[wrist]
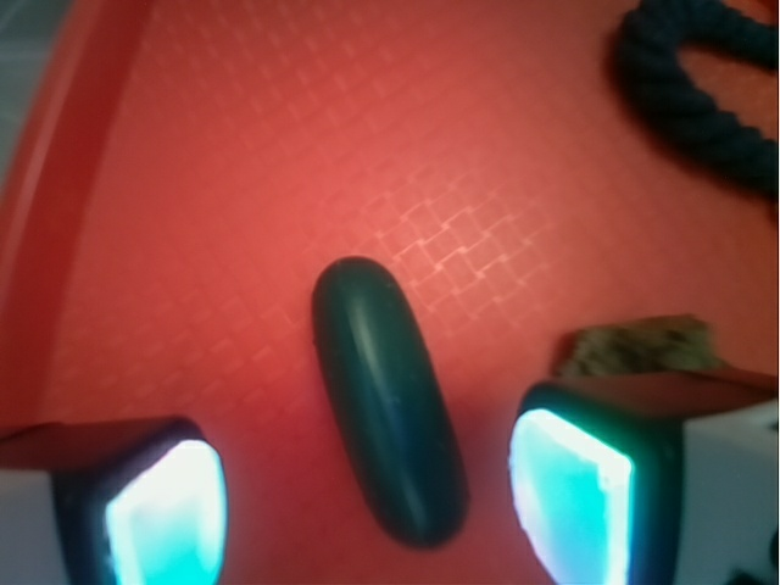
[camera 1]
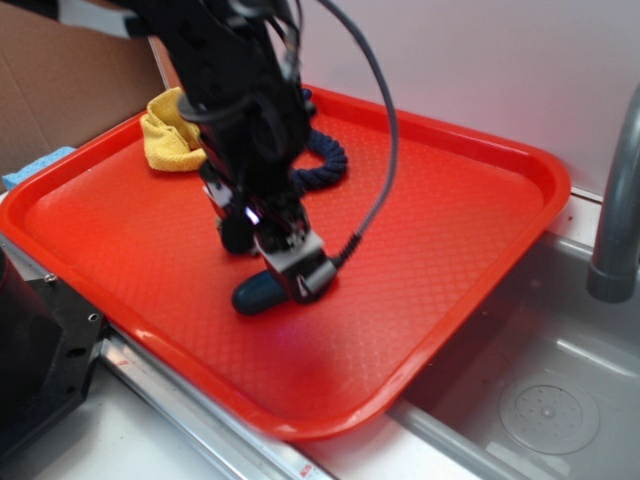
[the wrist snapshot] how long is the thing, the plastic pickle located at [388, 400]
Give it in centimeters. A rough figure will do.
Judging from the image, the plastic pickle located at [388, 400] is about 7 cm long.
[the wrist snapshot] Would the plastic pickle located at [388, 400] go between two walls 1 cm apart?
no
